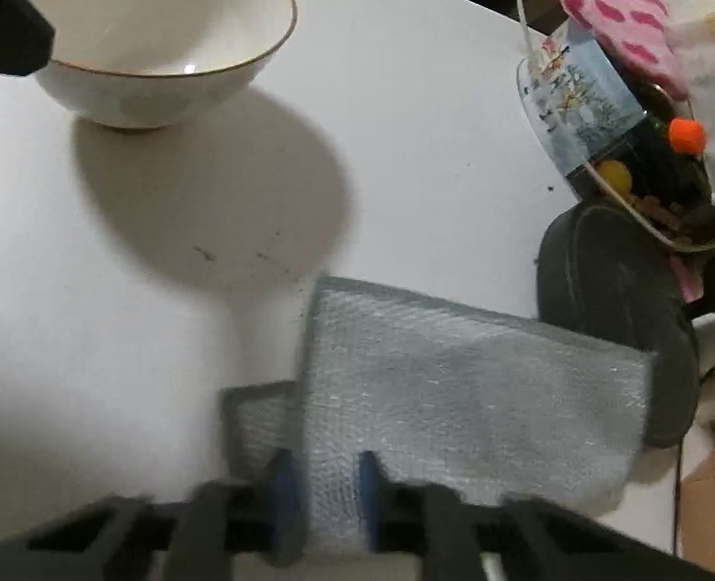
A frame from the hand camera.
### How far into the scene is the point at (x=448, y=19), counting from the camera?
A: 36 centimetres
B: 20 centimetres
C: 65 centimetres
A

### Is the point at (x=706, y=508) more than 20 centimetres from where the picture was taken?
A: No
B: Yes
B

### The point at (x=454, y=208) and the point at (x=123, y=505): which one is nearer to the camera?
A: the point at (x=454, y=208)
B: the point at (x=123, y=505)
B

### How far from the point at (x=180, y=262) is the point at (x=706, y=508)?
A: 16 centimetres
B: 24 centimetres
C: 36 centimetres
D: 10 centimetres
C

### depth check: the point at (x=180, y=262) vs the point at (x=532, y=220), which is farther
A: the point at (x=180, y=262)
B: the point at (x=532, y=220)
B

### need distance the point at (x=454, y=208) to the point at (x=448, y=19)
A: 2 centimetres
B: 10 centimetres
C: 5 centimetres
D: 22 centimetres
D

